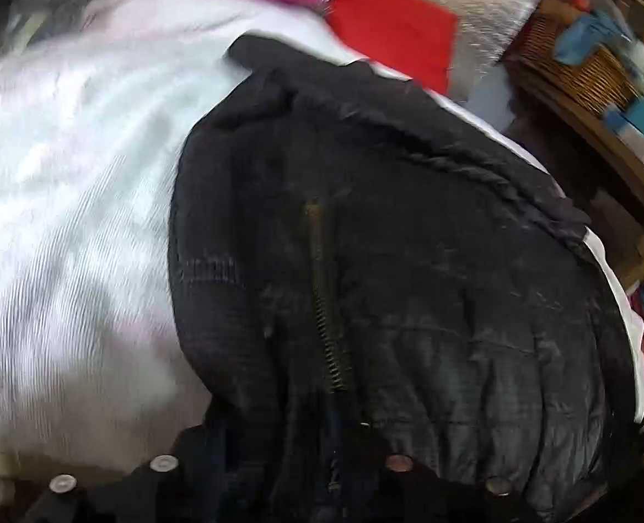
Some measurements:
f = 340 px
- The black quilted jacket at [391, 277] — depth?
- Roughly 169 mm.
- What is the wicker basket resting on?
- a wooden surface
- What depth would a depth sensor at the camera report for the white cloth at [22, 222]?
- Roughly 118 mm.
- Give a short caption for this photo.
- Dark garment laid on pale fabric
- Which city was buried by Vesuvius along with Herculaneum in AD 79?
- Pompeii was buried along with Herculaneum.
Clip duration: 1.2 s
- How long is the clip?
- 1.2 s
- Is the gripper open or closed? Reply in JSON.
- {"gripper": "not clearly visible"}
- Please compute the straight-line distance between the white cloth at [22, 222] and the black quilted jacket at [391, 277].
- Somewhere around 190 mm.
